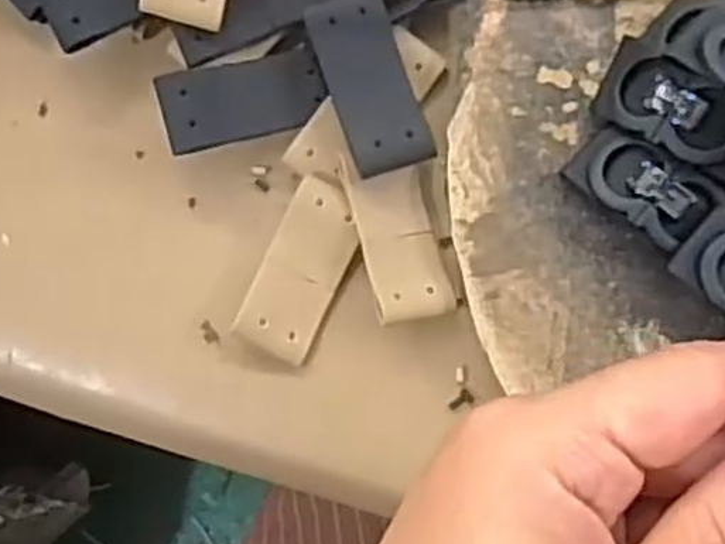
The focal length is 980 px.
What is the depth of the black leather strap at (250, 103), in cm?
33.5
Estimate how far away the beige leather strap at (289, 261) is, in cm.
33.2
